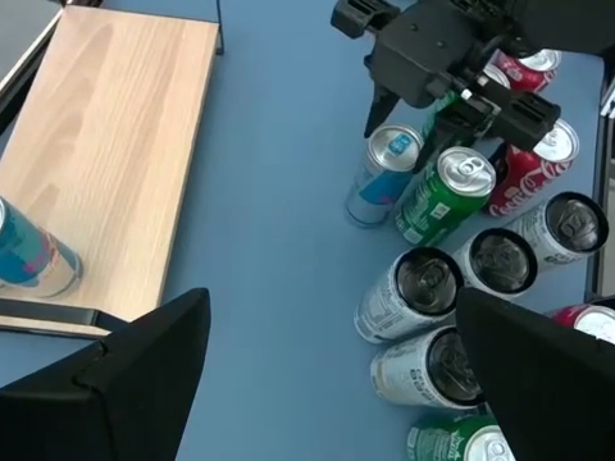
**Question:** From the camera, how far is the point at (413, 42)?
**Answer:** about 28.0 cm

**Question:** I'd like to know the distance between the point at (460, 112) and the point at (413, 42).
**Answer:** about 6.9 cm

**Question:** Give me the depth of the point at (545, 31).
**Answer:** about 22.2 cm

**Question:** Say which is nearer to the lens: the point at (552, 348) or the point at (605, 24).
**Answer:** the point at (552, 348)

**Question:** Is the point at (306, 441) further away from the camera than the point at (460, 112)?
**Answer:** yep

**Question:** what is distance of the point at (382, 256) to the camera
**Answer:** about 48.3 cm

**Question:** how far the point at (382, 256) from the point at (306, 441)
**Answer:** about 21.2 cm

